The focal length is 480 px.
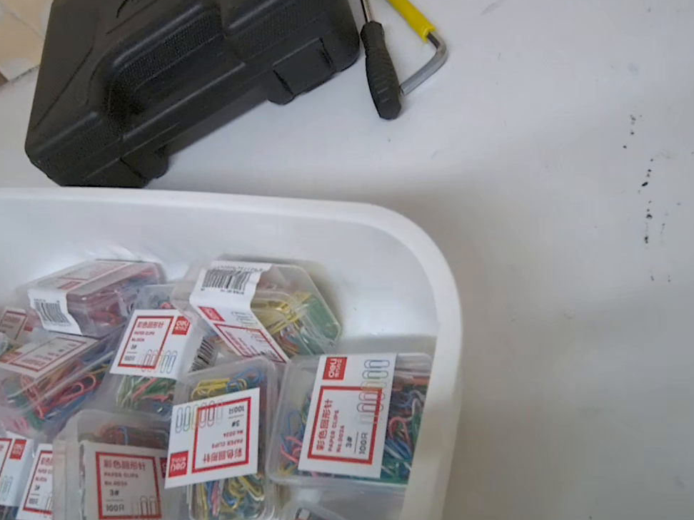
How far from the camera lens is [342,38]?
1.024ft

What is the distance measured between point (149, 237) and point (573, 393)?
0.23 metres

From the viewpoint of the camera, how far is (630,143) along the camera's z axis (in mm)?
227

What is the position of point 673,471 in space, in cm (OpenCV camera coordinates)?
(11.5, 7.0, 15.9)

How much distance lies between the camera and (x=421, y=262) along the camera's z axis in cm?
17.6

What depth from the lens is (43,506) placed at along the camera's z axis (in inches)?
8.71

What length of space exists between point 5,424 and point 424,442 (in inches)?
9.60

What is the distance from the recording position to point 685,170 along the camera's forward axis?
0.21 meters

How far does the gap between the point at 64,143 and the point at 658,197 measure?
13.63 inches

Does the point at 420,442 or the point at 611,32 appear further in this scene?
the point at 611,32

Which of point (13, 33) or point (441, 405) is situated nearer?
point (441, 405)

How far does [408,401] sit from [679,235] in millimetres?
130

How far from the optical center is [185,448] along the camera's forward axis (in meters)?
0.20

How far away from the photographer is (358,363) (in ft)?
0.63

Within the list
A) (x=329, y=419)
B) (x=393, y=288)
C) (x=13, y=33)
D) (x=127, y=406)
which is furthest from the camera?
(x=13, y=33)

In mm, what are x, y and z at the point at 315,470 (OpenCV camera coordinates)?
(-11, 74, 173)

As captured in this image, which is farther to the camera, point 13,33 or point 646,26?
point 13,33

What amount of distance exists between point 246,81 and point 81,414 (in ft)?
0.67

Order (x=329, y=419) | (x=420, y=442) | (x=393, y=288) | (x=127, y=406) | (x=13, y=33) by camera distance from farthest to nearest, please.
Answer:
(x=13, y=33)
(x=127, y=406)
(x=393, y=288)
(x=329, y=419)
(x=420, y=442)

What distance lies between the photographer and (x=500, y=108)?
0.27m

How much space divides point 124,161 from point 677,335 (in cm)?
33.7

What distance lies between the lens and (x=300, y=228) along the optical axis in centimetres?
21.5

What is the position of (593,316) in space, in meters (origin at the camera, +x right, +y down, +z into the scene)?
(0.103, 0.023, 0.196)
